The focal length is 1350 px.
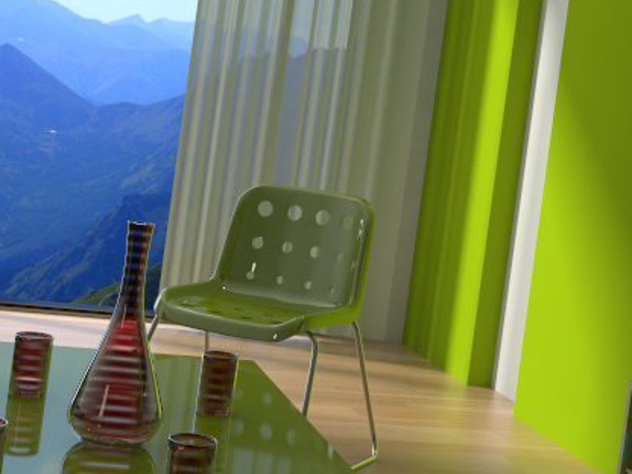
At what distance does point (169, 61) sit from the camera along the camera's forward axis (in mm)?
11879

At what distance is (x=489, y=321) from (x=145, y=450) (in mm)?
3062

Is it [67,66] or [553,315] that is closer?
[553,315]

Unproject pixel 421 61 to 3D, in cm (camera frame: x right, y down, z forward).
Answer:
(47, -78, 593)

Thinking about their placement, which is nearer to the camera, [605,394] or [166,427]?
[166,427]

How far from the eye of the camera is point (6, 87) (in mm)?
11725

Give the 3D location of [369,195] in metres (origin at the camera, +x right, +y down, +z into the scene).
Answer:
(0.24, -0.19, 5.96)

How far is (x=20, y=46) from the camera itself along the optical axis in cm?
1171

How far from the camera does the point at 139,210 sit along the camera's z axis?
1199 centimetres

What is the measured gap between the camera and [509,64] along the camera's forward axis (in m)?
5.26

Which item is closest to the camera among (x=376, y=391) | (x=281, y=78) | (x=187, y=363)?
(x=187, y=363)

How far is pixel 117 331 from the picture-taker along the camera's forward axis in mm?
2441

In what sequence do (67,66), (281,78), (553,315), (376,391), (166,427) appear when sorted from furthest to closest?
(67,66) > (281,78) > (376,391) > (553,315) > (166,427)

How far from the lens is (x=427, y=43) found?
20.0ft

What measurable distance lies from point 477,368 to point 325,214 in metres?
1.03

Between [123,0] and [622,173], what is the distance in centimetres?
825

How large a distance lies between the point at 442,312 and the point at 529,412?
3.43 ft

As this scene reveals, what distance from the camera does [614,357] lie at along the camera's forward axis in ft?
13.6

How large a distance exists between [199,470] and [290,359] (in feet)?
11.2

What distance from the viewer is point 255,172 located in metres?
5.86

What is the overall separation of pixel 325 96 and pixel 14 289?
6668 millimetres

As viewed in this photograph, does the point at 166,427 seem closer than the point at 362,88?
Yes

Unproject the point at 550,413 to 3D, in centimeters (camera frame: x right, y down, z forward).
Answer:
(80, 60, 457)
